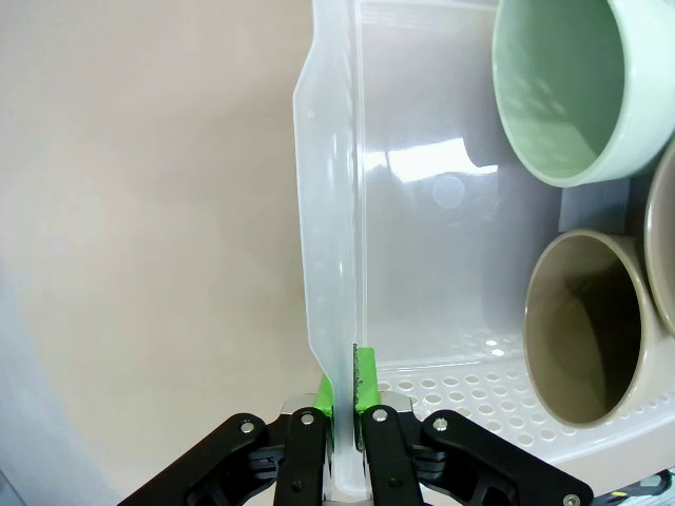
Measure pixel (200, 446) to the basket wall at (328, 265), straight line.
Just about 60 mm.

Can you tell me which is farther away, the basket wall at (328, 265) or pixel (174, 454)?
pixel (174, 454)

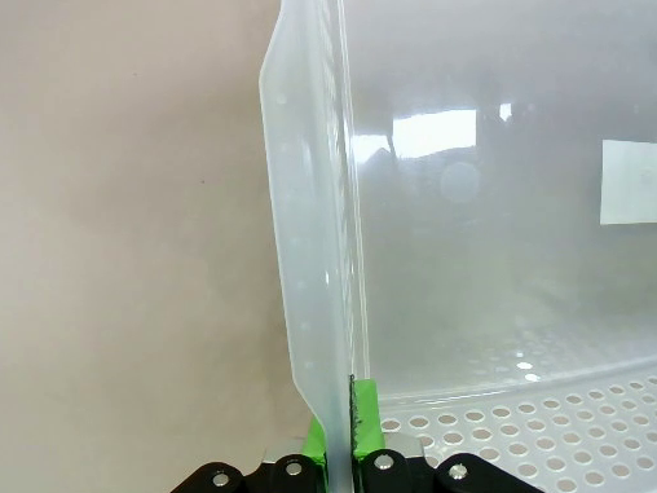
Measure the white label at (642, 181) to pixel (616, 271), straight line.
Just about 41 mm.

